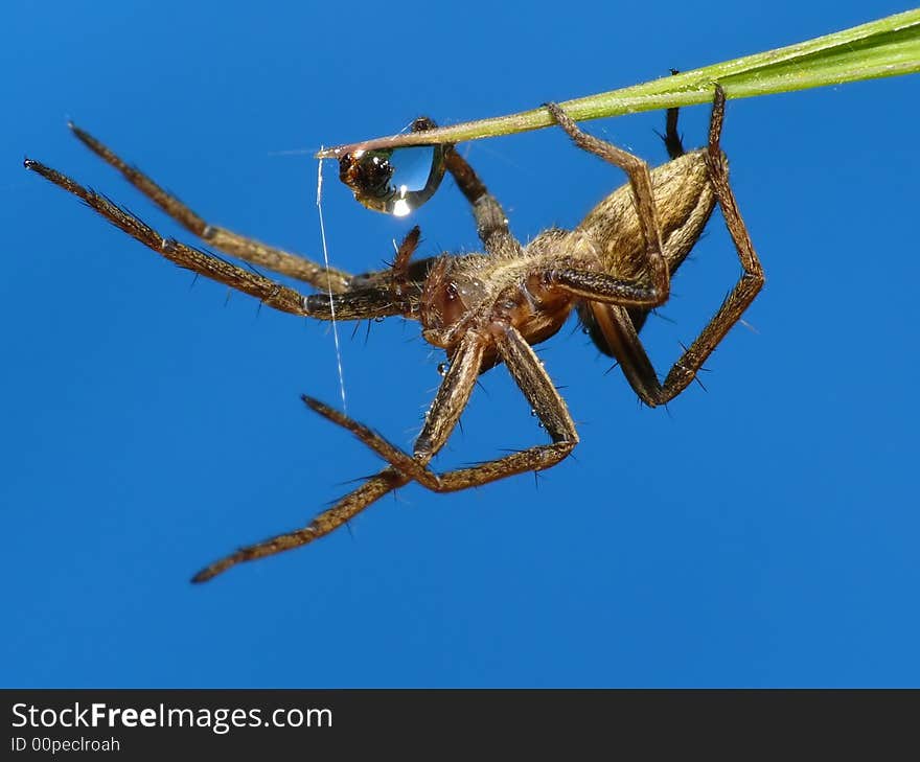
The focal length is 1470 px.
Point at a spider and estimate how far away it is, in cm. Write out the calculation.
Location: (490, 299)
Endpoints: (30, 168), (757, 262)
Size in pixels = √((757 − 30)² + (262 − 168)²) = 733 px
Physical size ≈ 2.7 cm
Distance from the camera = focal length × physical size / size in pixels = 1470 × 2.7 / 733 = 5.4 cm
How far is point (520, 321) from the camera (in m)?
0.06
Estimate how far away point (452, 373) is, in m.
0.05
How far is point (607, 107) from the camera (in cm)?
4.1
